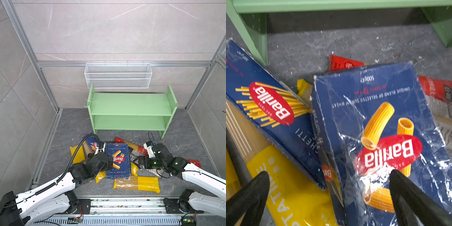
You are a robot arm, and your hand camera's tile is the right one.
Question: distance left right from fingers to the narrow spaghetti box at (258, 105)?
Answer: Left 0.103 m.

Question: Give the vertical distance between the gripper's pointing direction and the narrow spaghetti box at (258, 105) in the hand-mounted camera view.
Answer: Up 0.006 m.

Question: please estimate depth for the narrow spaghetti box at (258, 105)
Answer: 0.187 m.

